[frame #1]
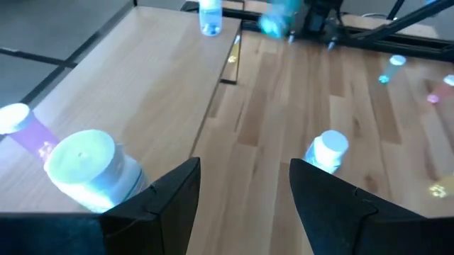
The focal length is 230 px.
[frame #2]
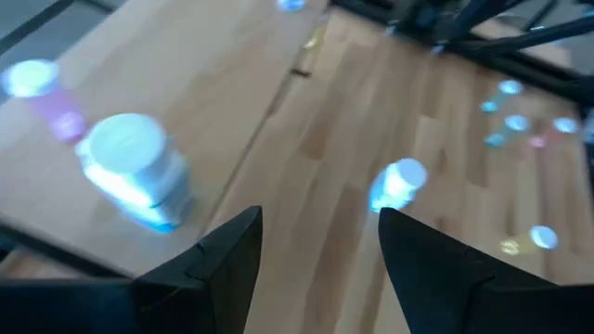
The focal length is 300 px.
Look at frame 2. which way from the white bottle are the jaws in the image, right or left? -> right
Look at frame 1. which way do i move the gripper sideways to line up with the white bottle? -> right
